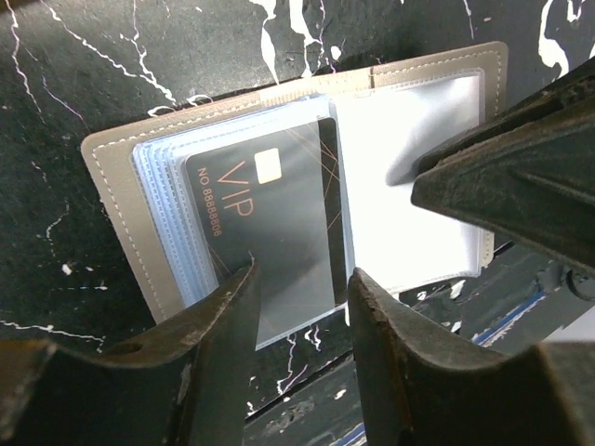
The point at <371, 187> or the point at <409, 363>: which one is nearer the camera?
The point at <409, 363>.
In three-dimensional space, how far apart are the dark card at pixel <278, 223> and the point at <409, 363>? Write numbers in words.
Nine centimetres.
From the camera, how far is the point at <345, 133>? Write numbers in words.
Fifteen centimetres.
